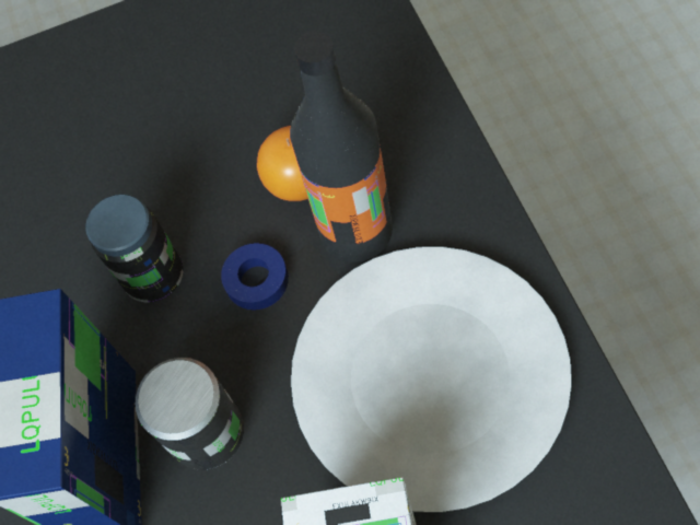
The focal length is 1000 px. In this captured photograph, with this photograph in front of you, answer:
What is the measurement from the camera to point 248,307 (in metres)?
1.00

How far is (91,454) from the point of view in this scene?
2.690 ft

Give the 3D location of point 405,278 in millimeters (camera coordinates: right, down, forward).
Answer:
(55, 16, 992)

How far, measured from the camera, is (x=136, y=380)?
38.98 inches

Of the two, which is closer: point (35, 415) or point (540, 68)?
point (35, 415)

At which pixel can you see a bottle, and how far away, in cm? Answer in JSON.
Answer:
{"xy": [339, 156], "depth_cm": 84.7}

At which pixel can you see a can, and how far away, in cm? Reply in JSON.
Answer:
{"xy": [189, 413], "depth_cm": 85.1}

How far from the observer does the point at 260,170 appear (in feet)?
3.35

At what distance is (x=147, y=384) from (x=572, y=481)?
1.272 feet

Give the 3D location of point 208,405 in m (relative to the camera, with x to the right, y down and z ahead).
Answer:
(-0.121, 0.122, 0.853)

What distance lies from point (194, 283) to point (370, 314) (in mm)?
188

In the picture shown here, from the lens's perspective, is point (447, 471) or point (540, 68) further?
point (540, 68)

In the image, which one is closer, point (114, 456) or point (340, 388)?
point (114, 456)

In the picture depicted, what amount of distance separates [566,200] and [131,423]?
112.9cm

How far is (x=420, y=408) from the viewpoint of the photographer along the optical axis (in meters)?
0.94

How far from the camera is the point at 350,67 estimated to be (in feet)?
3.70

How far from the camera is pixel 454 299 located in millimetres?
982

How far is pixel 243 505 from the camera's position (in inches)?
36.35

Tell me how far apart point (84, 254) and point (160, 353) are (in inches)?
5.83

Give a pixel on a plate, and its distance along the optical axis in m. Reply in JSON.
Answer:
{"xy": [432, 376], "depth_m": 0.952}
